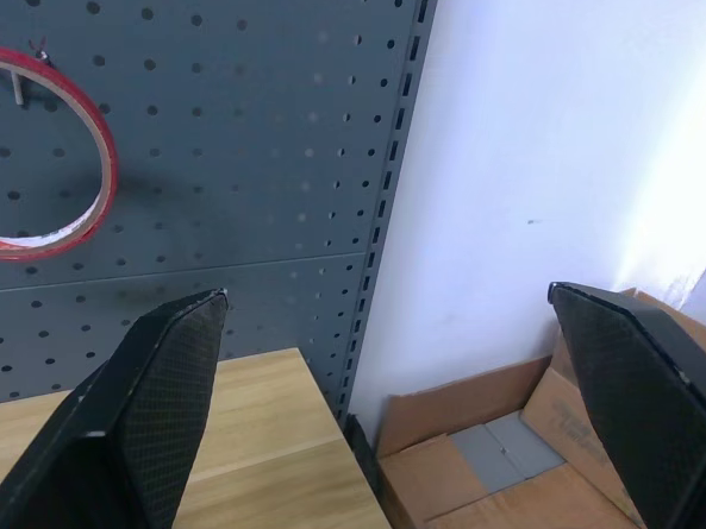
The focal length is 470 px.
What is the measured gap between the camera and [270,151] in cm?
32.2

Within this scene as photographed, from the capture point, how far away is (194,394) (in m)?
0.08

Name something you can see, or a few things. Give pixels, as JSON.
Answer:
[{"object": "cardboard box", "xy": [507, 454]}]

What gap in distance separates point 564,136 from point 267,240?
1.253ft

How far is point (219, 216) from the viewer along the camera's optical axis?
334mm

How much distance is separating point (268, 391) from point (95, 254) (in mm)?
181

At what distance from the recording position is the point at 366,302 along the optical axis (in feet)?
1.58

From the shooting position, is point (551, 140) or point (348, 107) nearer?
point (348, 107)

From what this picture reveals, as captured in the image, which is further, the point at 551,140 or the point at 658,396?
the point at 551,140

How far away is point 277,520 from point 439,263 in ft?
1.09

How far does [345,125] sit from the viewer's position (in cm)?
34.0

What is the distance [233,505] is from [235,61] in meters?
0.28

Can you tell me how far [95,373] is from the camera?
0.227 feet

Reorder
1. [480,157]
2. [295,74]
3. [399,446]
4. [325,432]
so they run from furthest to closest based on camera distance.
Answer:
[399,446] > [480,157] > [325,432] > [295,74]

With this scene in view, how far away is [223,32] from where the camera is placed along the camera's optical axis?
0.26 m

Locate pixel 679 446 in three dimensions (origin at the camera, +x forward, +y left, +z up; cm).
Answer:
(6.6, -4.6, -2.6)

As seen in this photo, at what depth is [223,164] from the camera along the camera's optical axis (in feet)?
1.02

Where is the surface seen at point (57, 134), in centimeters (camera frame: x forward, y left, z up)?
(25.4, 16.3, 7.2)
